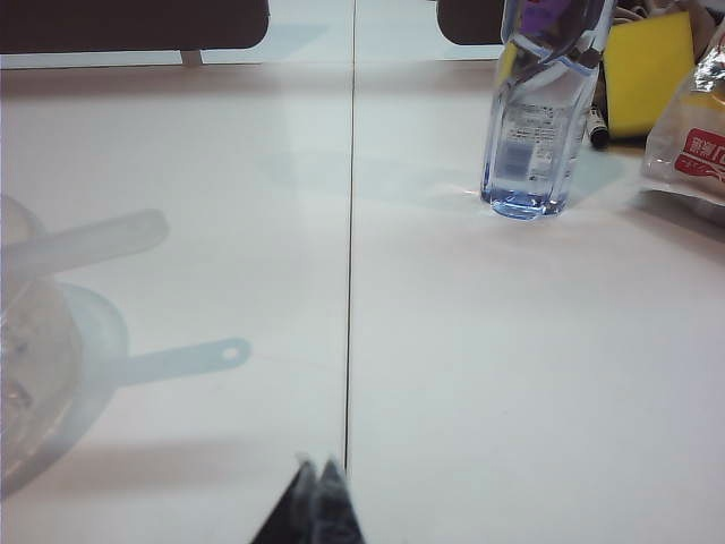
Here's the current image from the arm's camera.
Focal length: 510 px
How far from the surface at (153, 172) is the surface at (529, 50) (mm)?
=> ~301 mm
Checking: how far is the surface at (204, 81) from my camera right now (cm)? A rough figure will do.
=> ~60 cm
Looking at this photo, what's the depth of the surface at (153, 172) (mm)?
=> ~425 mm
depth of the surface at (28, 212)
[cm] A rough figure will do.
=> ~38 cm
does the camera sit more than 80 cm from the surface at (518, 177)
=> no
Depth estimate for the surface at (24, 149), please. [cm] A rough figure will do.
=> ~46 cm
